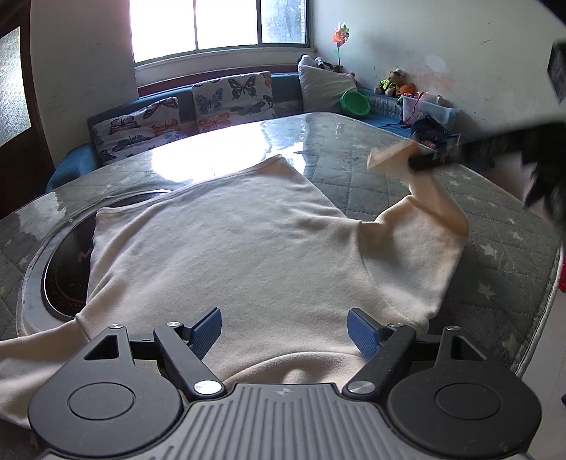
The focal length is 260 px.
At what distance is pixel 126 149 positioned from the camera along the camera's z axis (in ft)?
4.187

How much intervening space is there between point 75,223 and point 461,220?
0.504m

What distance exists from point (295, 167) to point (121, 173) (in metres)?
0.340

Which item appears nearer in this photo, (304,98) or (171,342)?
(171,342)

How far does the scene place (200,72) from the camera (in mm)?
1981

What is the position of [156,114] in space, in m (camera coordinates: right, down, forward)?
(-0.824, -0.864, 1.386)

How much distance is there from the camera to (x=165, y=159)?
459 mm

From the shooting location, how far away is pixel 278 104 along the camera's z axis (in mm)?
1860

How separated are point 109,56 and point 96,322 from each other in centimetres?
196.8

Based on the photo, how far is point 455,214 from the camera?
218mm

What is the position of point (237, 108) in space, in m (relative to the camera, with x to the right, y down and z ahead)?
(-0.330, -0.982, 1.640)

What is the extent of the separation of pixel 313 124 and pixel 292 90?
1621 millimetres

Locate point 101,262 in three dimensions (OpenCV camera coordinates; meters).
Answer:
(-0.196, 0.015, 0.230)

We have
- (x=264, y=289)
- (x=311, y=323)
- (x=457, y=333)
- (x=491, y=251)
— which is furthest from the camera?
(x=491, y=251)

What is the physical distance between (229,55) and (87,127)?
1530mm

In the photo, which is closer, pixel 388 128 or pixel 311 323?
pixel 311 323

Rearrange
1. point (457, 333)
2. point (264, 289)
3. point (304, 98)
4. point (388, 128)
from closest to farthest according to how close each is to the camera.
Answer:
point (457, 333) < point (264, 289) < point (388, 128) < point (304, 98)

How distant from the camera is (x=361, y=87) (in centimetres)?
213.7

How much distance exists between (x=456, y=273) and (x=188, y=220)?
0.291 metres

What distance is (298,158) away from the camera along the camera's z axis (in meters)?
0.415

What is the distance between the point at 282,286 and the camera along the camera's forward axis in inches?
8.08

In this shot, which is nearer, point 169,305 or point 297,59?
point 169,305

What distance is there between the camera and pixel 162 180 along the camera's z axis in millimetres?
381
